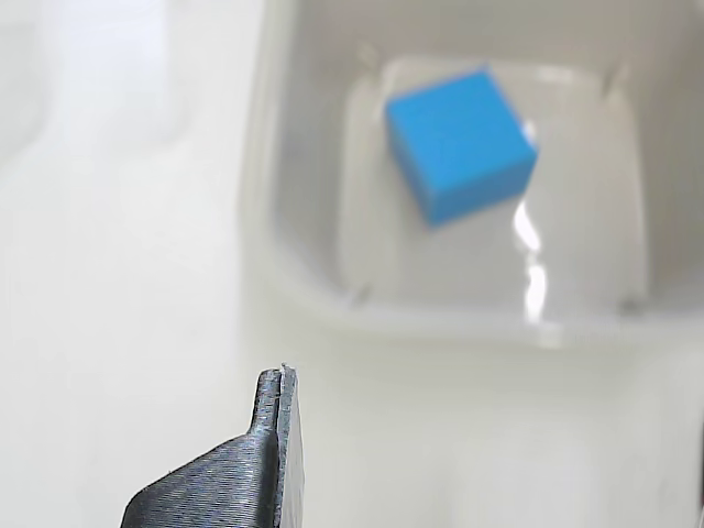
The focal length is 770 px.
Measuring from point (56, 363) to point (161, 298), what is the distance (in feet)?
0.209

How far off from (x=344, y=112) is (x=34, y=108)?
0.584 feet

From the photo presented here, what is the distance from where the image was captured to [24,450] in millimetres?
323

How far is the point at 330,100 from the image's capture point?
0.361 metres

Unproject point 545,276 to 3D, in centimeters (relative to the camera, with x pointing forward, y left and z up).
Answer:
(34.2, -7.9, -0.4)

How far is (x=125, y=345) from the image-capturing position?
1.106ft

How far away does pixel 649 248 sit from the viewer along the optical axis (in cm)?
34.6

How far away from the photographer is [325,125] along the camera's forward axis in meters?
0.358

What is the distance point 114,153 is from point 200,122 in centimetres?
4.8

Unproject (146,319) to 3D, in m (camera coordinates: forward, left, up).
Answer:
(0.341, 0.105, -0.025)

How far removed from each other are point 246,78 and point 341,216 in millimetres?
93

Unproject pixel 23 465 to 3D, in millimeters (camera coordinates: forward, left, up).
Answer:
(321, 171, -97)

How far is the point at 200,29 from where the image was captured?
1.278 ft

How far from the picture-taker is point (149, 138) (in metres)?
0.370

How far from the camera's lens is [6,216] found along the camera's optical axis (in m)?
0.359

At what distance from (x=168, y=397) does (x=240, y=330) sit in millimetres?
46

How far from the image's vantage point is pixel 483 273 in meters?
0.343

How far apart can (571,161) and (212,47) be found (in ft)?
0.645
